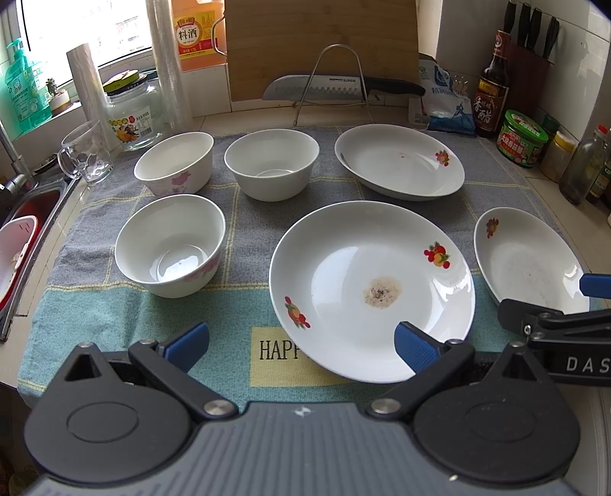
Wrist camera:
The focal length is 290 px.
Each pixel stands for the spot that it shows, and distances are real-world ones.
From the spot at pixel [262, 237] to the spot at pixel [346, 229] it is 8.9cm.
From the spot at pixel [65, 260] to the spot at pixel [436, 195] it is 46.9cm.
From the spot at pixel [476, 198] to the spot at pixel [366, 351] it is 28.3cm.
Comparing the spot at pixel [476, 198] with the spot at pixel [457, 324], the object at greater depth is the spot at pixel [476, 198].
